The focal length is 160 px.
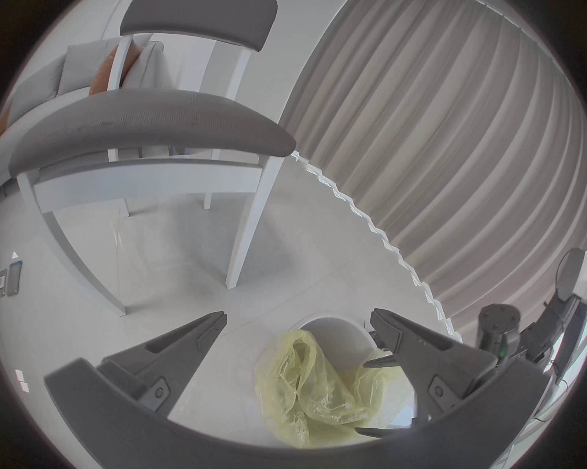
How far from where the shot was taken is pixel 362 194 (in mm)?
1282

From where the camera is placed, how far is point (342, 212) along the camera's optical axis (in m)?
1.219

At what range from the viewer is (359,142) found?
4.034ft

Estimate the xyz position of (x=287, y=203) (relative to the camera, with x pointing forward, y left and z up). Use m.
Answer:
(0.948, 0.039, 0.191)

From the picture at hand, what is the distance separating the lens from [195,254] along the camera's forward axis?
0.489m

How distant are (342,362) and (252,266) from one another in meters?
0.415

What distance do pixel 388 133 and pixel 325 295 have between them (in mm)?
1284

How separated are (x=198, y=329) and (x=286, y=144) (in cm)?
20.9

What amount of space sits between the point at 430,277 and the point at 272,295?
1.202 meters

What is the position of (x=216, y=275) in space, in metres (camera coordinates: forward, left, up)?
(0.477, 0.252, -0.132)

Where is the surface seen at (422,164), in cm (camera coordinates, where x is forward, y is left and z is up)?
(89.7, -93.7, 51.9)

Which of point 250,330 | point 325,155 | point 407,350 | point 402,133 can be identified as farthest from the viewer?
point 325,155

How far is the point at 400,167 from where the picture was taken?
1.023m

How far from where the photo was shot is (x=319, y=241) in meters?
0.824

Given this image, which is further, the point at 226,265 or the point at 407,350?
the point at 226,265

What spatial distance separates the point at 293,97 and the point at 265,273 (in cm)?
206.8

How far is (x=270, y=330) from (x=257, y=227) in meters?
0.428

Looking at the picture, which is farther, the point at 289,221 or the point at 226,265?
the point at 289,221

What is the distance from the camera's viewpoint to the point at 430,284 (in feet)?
3.276

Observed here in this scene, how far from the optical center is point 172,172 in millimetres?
138

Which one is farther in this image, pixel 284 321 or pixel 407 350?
pixel 284 321

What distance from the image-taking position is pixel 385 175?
109.7cm

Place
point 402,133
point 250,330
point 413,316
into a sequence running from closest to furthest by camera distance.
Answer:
point 250,330 < point 413,316 < point 402,133
